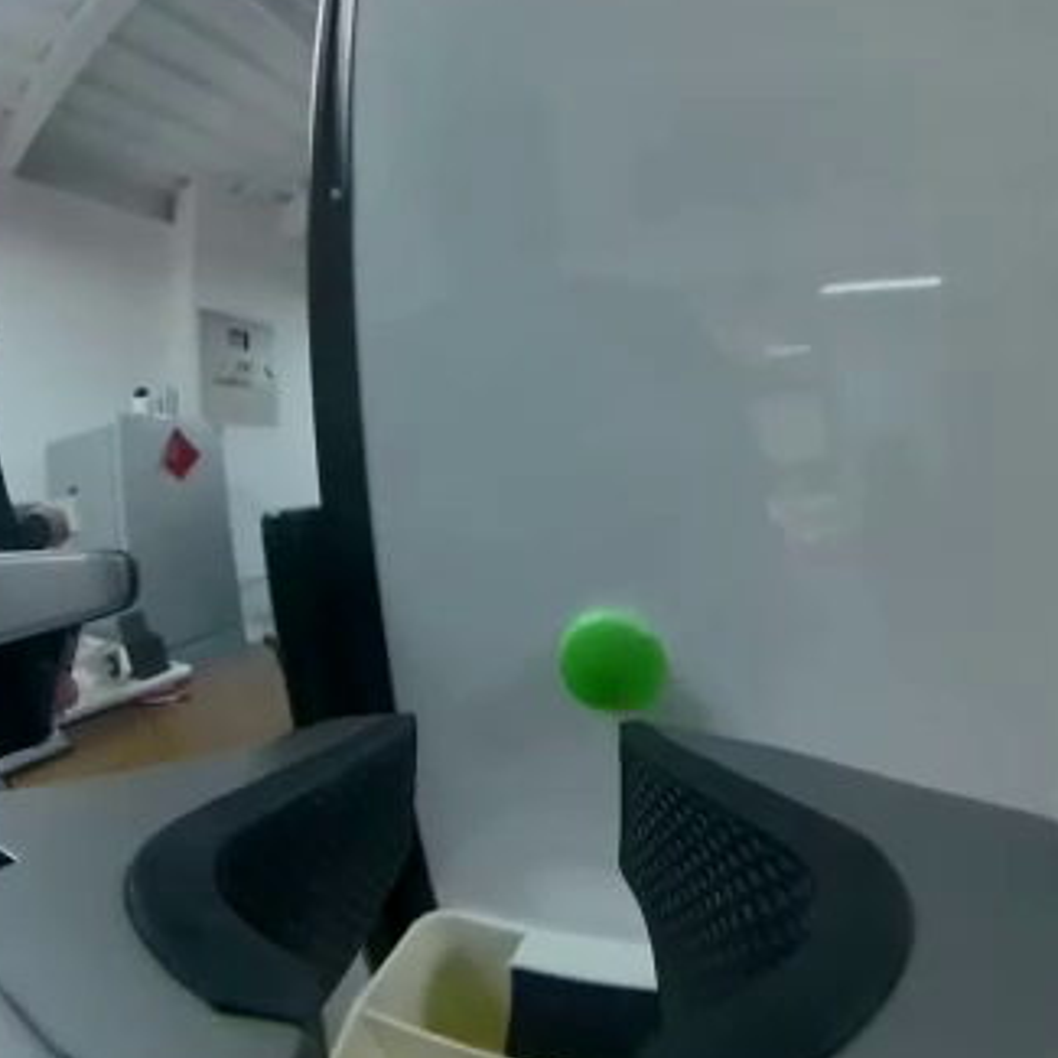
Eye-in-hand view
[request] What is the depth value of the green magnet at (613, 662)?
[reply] Close to 0.131 m.
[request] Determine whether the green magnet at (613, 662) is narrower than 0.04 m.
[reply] Yes
